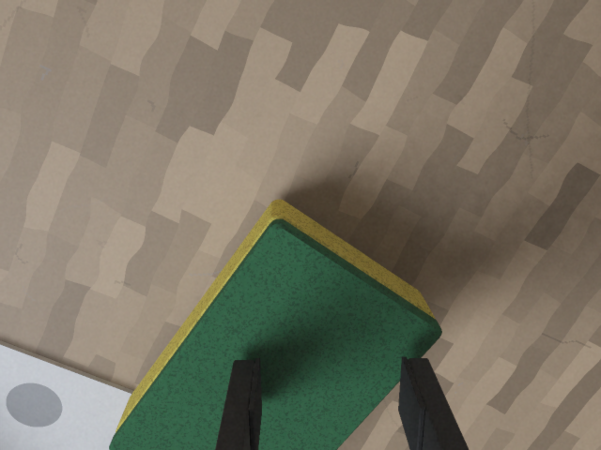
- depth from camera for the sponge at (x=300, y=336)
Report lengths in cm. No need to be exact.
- Close to 15 cm.
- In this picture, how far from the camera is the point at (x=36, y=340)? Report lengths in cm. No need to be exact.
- Approximately 18 cm.
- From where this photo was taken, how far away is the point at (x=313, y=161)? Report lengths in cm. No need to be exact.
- That's 16 cm.
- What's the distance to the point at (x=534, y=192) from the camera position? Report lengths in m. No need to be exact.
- Close to 0.17 m.
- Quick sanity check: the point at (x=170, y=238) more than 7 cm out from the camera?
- Yes
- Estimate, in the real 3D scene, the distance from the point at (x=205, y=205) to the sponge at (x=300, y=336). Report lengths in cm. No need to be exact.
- Roughly 5 cm in a straight line.
